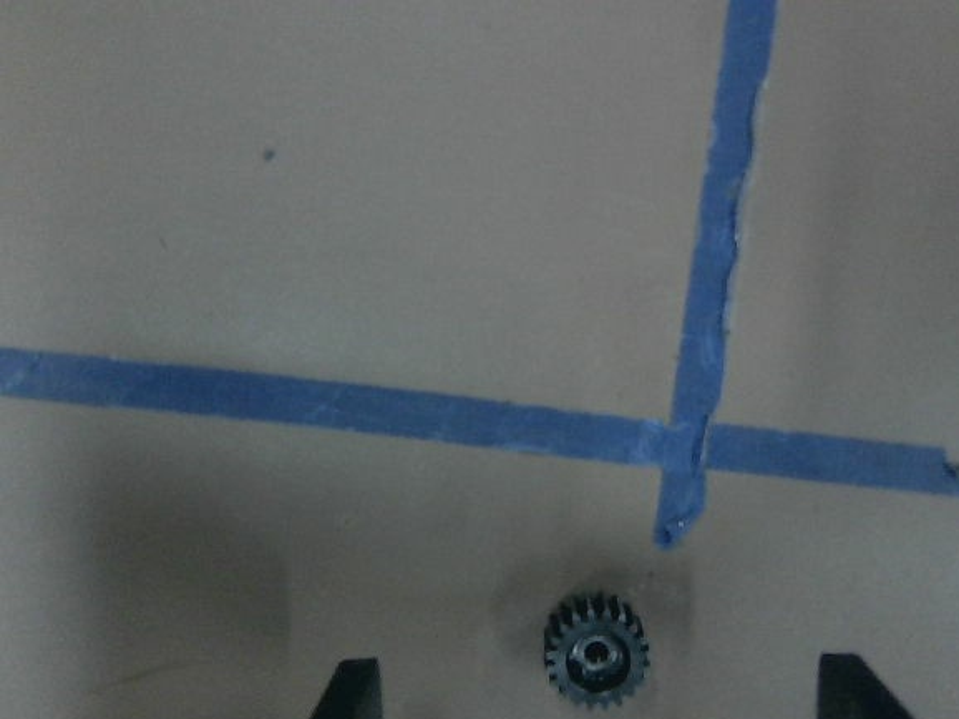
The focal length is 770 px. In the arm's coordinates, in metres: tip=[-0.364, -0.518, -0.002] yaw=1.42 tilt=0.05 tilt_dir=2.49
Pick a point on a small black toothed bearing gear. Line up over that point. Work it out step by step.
Small black toothed bearing gear: pixel (594, 638)
Where the gripper would land: (595, 677)
Error right in the picture ~ 0.001 m
Error up in the picture ~ 0.008 m
Picture right, in the arm's axes = (cos(yaw), sin(yaw)) = (cos(1.42), sin(1.42)) = (0.150, 0.989)
Picture up, in the arm's axes = (-sin(yaw), cos(yaw)) = (-0.989, 0.150)
Move = error right * picture right + error up * picture up = 0.001 * (0.150, 0.989) + 0.008 * (-0.989, 0.150) = (-0.008, 0.002) m
New position = tip + move = (-0.364, -0.518) + (-0.008, 0.002) = (-0.372, -0.516) m
Length of the move = sqrt((-0.008)**2 + 0.002**2) = 0.008 m
Lined up before moving (within 0.02 m)? 0.008 < 0.02, so yes
